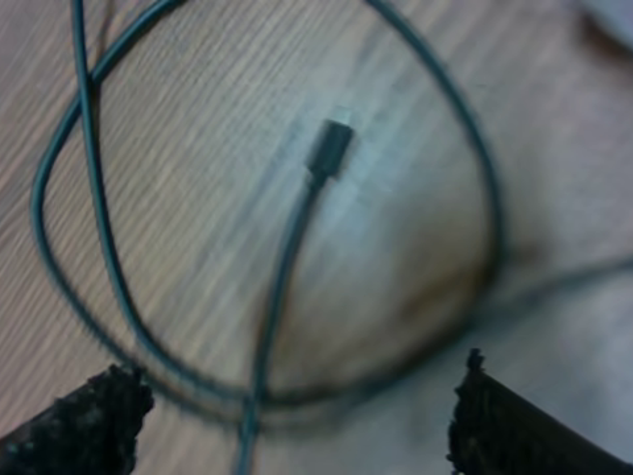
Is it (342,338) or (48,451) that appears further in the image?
(342,338)

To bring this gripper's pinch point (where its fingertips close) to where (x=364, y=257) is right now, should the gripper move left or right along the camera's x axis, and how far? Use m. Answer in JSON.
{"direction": "right", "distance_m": 0.022}

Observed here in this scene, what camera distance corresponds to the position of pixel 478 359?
161mm

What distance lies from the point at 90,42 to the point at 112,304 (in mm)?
115

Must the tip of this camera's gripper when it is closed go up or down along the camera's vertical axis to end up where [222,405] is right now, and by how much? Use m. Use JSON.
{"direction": "down", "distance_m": 0.037}

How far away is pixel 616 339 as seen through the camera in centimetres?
15.3

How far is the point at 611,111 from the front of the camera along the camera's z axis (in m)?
0.150

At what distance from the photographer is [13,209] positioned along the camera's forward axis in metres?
0.194

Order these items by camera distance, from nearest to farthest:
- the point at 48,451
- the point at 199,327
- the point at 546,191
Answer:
1. the point at 48,451
2. the point at 546,191
3. the point at 199,327

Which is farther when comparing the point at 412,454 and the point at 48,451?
the point at 412,454

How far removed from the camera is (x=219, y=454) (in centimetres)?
18.2

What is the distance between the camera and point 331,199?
0.168 m

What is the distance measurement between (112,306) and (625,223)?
0.669 ft

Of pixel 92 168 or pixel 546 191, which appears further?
pixel 92 168

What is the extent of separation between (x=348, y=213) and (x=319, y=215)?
0.011 m

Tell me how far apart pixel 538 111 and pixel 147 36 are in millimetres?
159

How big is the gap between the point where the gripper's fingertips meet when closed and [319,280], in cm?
7.7

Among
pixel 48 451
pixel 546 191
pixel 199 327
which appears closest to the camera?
pixel 48 451

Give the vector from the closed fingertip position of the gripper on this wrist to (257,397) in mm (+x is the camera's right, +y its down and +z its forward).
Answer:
(-21, 32, 82)

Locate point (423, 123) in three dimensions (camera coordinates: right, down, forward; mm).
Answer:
(40, -43, 161)

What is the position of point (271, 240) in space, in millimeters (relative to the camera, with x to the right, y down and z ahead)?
(-18, 1, 173)

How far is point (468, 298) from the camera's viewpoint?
161 mm

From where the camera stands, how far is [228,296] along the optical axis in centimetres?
17.7

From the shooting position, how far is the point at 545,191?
15.4 cm

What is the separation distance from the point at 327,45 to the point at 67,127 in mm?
119

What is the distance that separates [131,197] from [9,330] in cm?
9.1

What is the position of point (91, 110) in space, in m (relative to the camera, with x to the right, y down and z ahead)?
(-0.098, -0.056, 0.183)
